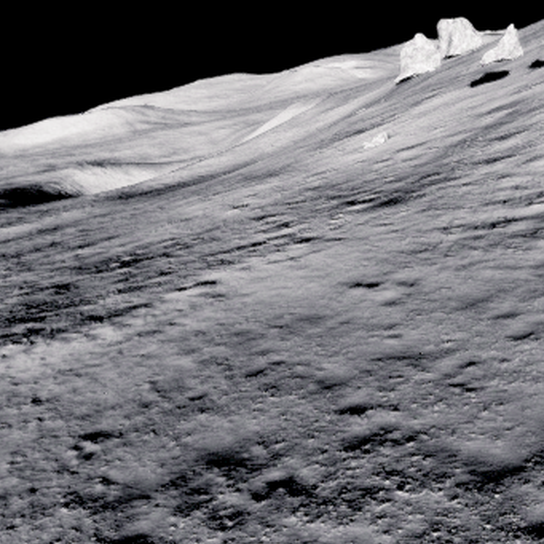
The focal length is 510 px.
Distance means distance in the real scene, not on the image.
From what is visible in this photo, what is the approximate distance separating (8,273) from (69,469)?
2926 cm

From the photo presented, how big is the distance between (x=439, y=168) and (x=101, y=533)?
74.5ft

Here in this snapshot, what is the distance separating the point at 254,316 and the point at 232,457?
22.2ft

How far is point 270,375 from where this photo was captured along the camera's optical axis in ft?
37.2

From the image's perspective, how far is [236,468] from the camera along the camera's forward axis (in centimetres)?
846

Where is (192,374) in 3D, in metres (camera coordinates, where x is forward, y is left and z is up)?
(12.75, 1.91, -2.56)

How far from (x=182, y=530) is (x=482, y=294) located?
8.42 metres

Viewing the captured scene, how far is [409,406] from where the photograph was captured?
8533 mm

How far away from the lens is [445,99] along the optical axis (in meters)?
41.8

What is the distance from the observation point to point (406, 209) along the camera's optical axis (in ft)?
69.6

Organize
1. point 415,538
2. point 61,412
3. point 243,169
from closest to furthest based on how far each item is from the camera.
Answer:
point 415,538 < point 61,412 < point 243,169

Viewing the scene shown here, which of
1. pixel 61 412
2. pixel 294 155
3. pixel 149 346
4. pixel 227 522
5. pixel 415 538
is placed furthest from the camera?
pixel 294 155

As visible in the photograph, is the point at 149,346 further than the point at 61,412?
Yes

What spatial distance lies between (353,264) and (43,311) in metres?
14.2

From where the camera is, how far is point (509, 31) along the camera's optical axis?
33.0m

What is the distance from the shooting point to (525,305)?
1060cm

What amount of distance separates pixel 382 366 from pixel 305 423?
2.15 m

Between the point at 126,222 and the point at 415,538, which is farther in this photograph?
the point at 126,222

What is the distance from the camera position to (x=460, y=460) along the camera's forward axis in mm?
6856

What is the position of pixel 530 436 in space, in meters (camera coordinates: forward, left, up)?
(6.83, -3.73, -2.37)

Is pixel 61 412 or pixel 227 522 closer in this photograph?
pixel 227 522

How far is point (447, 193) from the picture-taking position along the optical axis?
21243 millimetres

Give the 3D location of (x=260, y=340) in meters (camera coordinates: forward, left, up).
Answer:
(13.45, 0.24, -1.84)
